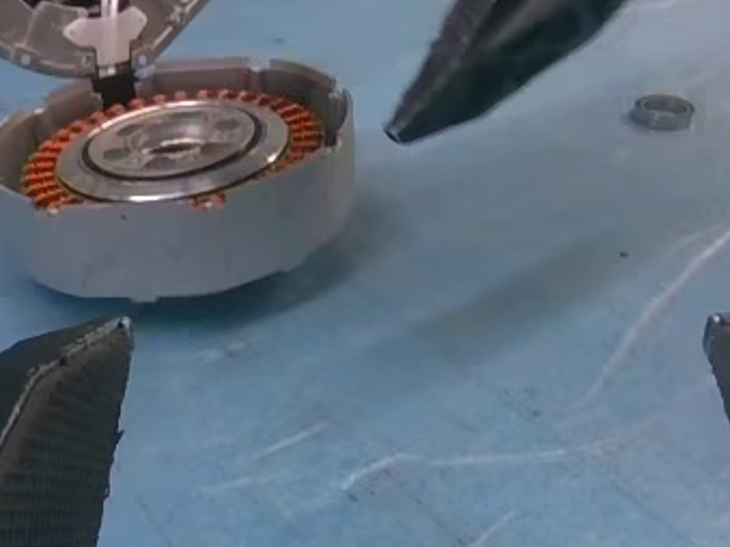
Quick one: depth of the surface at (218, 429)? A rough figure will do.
About 17 cm.
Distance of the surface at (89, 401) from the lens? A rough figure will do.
About 9 cm.
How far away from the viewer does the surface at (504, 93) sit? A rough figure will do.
About 16 cm.
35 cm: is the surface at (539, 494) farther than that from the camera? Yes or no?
No.
